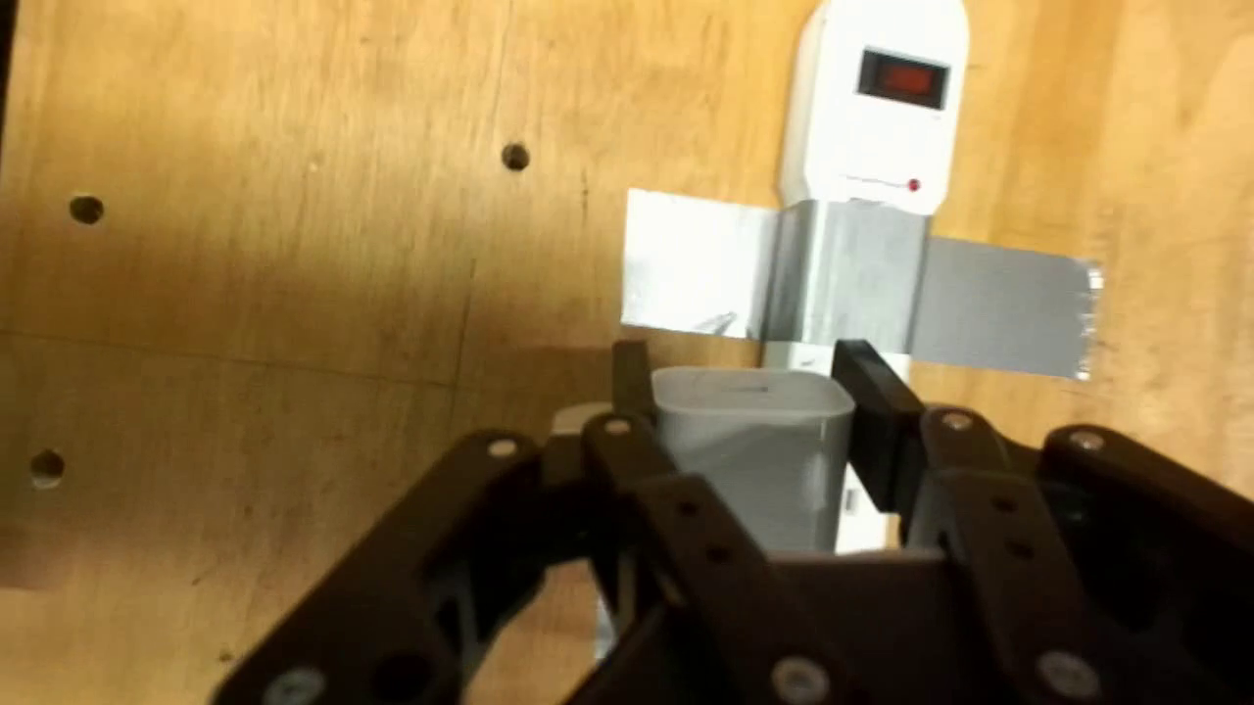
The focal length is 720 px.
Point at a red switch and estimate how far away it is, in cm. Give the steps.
Location: (906, 81)
Endpoints: (881, 75), (932, 82)
Apparent size = sqrt((932 - 881)**2 + (82 - 75)**2) = 51 px
True size ~ 1.7 cm
Depth = focal length * true size / apparent size = 720 * 1.7 / 51 = 24.0 cm
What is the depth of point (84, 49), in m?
0.216
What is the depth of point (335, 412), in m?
0.234
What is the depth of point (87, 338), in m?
0.220
